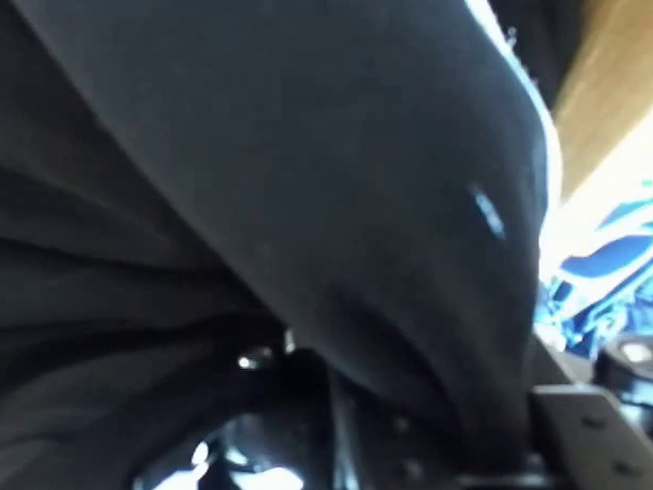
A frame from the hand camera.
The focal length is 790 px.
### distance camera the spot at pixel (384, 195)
Approx. 112 millimetres.

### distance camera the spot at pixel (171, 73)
Approx. 111 millimetres.

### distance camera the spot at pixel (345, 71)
Approx. 111 millimetres.

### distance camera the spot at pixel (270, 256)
Approx. 113 millimetres.

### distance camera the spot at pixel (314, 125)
Approx. 111 millimetres.

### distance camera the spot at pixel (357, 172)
Approx. 112 millimetres.

